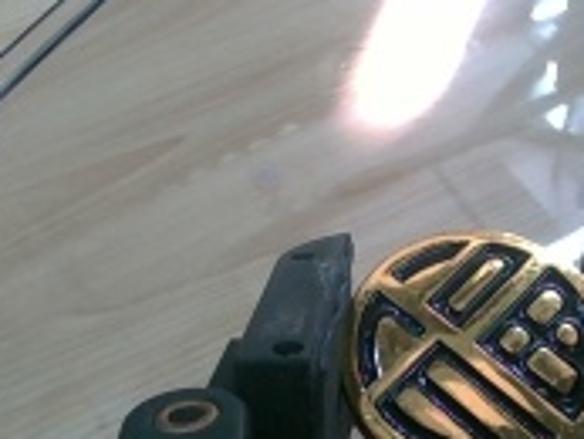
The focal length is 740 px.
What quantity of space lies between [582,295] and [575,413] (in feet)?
0.052

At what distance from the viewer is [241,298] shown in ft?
0.748

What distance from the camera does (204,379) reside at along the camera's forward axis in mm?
212

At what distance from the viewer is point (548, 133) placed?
9.90 inches

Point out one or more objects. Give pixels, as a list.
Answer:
- round gold knob [474, 363]

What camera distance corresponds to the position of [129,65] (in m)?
0.307

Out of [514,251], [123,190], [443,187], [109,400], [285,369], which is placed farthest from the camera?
[123,190]

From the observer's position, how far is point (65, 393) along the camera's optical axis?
21.7 centimetres

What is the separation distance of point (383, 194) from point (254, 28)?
0.343ft

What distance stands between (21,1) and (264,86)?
0.415 ft

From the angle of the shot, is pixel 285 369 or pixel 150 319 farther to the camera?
pixel 150 319

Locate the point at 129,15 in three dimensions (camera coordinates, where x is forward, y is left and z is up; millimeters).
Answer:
(328, 66, 85)

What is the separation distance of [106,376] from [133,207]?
0.063 metres

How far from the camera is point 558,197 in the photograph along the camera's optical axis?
0.233m

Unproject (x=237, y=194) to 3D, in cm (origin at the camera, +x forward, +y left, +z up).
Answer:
(25.5, 1.7, 0.8)

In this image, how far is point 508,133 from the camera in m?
0.254

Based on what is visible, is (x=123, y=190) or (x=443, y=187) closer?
(x=443, y=187)

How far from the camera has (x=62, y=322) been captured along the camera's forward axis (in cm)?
23.3
